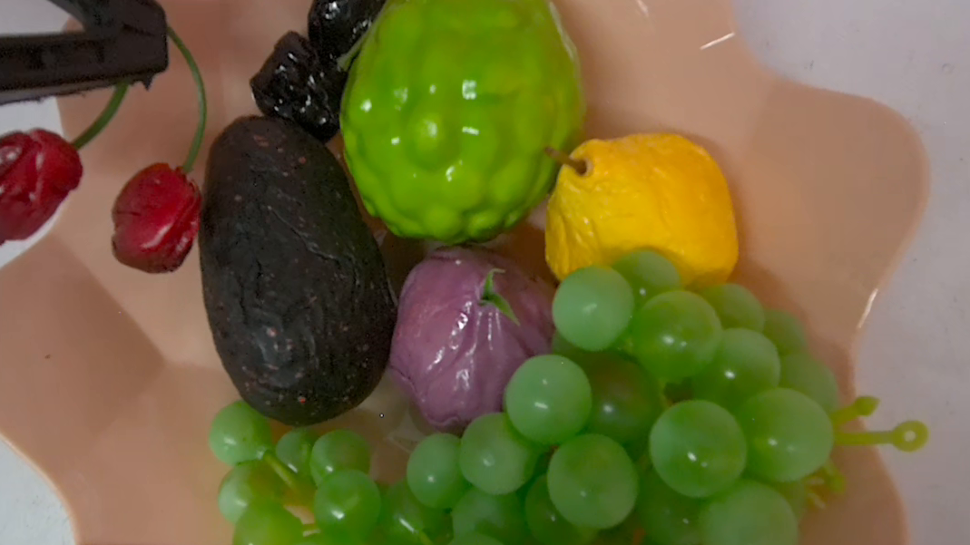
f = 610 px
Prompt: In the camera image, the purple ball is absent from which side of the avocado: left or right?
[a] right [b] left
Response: [b]

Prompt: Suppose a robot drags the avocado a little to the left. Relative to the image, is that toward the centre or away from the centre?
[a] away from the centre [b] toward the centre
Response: [a]

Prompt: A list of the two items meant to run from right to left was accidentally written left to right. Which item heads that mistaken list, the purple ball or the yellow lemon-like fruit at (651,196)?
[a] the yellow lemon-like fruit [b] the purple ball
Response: [b]

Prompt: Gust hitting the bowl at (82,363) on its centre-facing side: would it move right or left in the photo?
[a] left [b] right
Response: [a]

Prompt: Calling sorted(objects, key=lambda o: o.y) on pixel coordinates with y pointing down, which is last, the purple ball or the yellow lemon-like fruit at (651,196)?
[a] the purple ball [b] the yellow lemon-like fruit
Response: [a]

